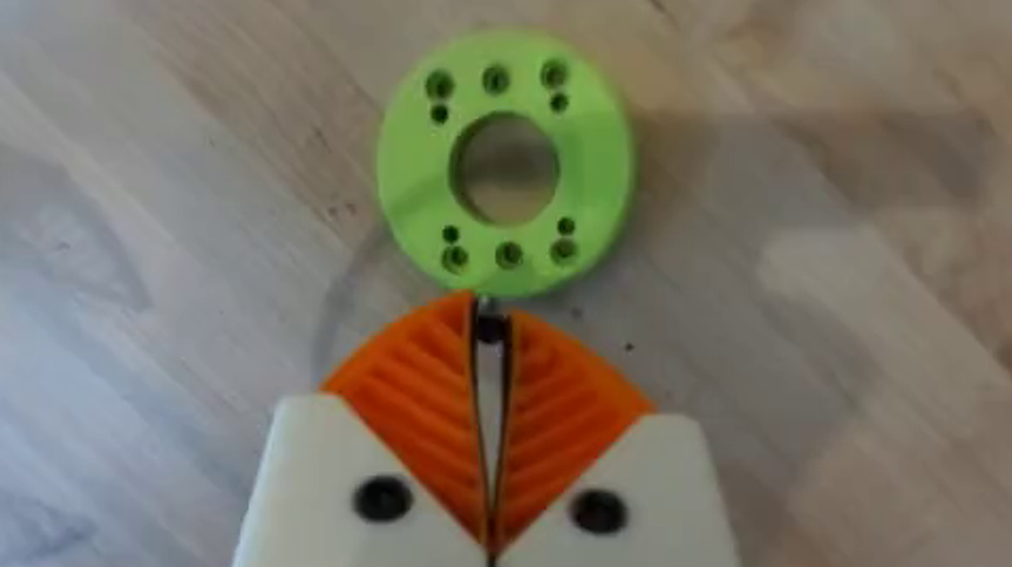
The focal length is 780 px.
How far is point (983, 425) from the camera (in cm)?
29.1
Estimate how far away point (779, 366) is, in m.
0.296
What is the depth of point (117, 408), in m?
0.327
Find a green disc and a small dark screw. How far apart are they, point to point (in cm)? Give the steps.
Green disc: pixel (507, 73), depth: about 27.0 cm
Small dark screw: pixel (383, 500), depth: about 15.0 cm
Difference in the image plane: about 12.4 cm
Depth difference = 27.0 - 15.0 = 12.0 cm
Distance = sqrt(difference in the image plane^2 + depth difference^2) = sqrt(12.4^2 + 12.0^2) = 17.3 cm
